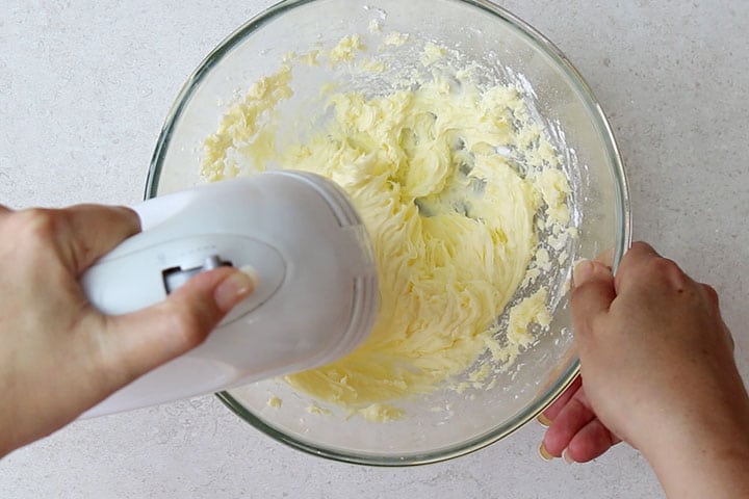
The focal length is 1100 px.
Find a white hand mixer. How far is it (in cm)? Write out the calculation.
Location: (285, 293)
Edge pixels: (100, 310), (370, 245)
Size in pixels = √((370 − 100)² + (310 − 245)²) = 278 px
Actual size ≈ 11.8 cm
Distance from the camera = focal length × actual size / size in pixels = 1100 × 11.8 / 278 = 46.7 cm
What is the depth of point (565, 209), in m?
0.624
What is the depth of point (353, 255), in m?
0.504
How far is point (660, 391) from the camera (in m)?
0.520
